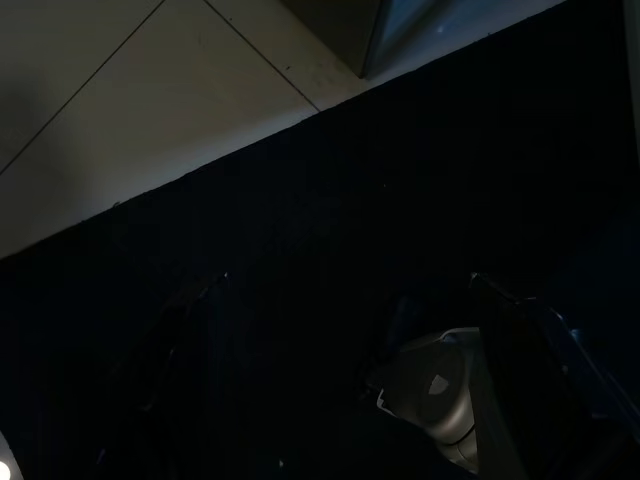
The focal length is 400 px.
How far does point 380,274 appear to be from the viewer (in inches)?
26.32

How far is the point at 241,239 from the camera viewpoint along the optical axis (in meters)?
0.68

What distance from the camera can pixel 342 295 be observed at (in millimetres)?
666

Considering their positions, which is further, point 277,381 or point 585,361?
point 277,381

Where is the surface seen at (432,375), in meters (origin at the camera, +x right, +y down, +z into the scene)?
(0.099, 0.120, 0.353)

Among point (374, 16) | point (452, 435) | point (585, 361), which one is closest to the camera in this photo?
point (585, 361)

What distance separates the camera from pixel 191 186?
686 mm

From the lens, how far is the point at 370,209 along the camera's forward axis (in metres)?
0.68

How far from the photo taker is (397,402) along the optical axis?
41.3 cm

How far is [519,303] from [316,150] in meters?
0.63

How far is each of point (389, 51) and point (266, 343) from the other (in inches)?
20.63

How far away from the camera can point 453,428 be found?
0.982ft

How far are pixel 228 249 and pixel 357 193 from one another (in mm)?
241

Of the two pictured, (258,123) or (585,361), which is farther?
(258,123)

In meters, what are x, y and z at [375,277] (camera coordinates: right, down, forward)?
(0.090, 0.062, 0.669)

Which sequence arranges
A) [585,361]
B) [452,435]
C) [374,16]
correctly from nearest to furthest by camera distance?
[585,361] < [452,435] < [374,16]

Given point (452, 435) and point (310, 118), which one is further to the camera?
point (310, 118)

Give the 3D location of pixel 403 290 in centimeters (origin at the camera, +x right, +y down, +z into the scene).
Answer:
(13.7, 8.3, 66.5)

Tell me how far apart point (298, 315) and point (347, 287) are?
0.10 metres

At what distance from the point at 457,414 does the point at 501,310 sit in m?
0.24

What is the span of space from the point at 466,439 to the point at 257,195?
50.7cm

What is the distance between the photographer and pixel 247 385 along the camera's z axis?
66.0cm

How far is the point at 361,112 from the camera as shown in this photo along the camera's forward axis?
694 millimetres
